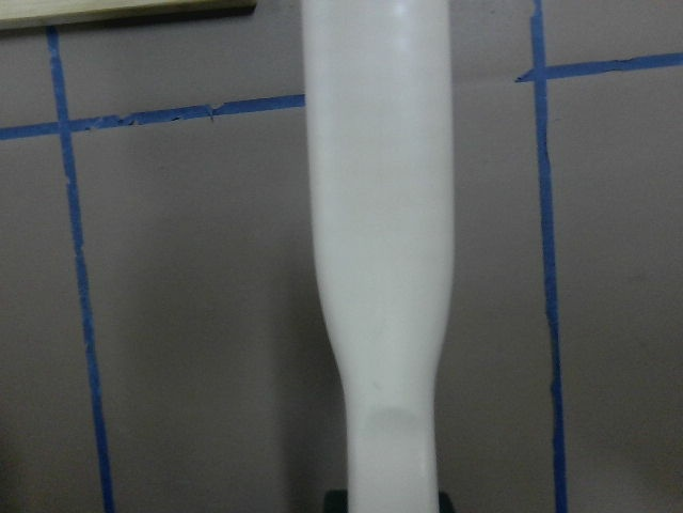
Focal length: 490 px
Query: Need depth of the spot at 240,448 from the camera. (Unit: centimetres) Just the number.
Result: 43.6
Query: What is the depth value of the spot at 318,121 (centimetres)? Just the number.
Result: 12.8
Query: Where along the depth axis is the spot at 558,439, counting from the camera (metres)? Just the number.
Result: 0.421
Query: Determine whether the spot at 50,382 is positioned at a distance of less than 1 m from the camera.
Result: yes
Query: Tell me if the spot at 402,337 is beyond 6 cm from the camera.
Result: yes
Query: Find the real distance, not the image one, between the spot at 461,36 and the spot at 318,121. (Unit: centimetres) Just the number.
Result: 32.2
